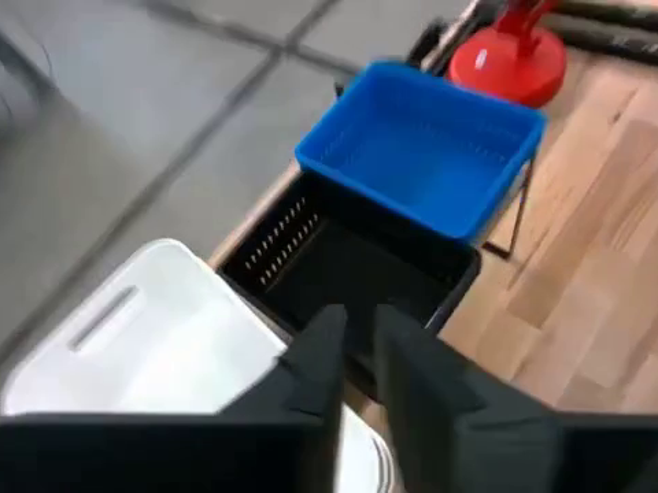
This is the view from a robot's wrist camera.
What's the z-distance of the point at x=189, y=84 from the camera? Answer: About 84.2 inches.
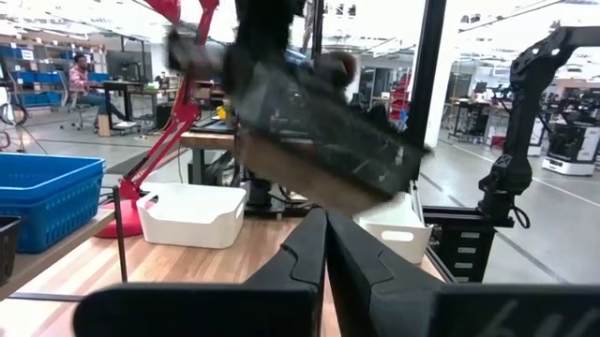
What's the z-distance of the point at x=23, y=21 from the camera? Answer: About 159.3 inches.
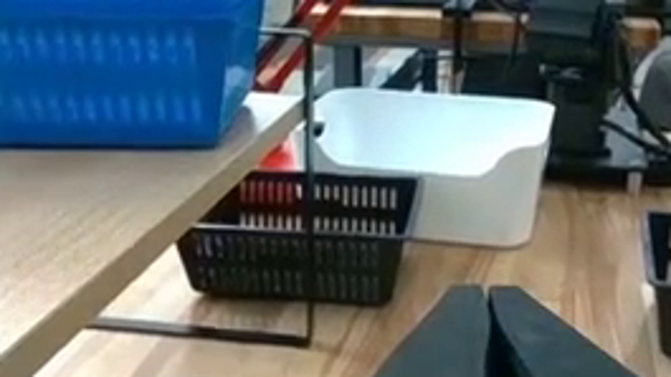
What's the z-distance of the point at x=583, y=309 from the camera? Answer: About 20.0 inches.
